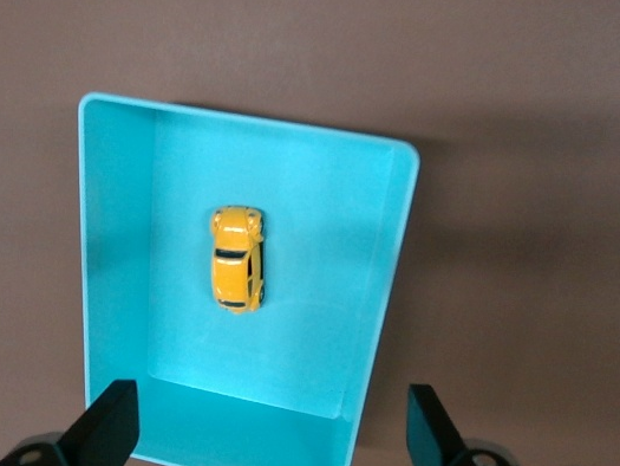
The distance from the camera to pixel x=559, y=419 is 454 mm.
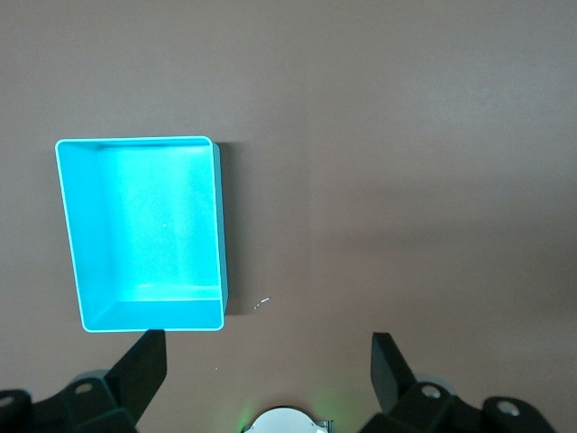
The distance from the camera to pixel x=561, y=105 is 619 mm.
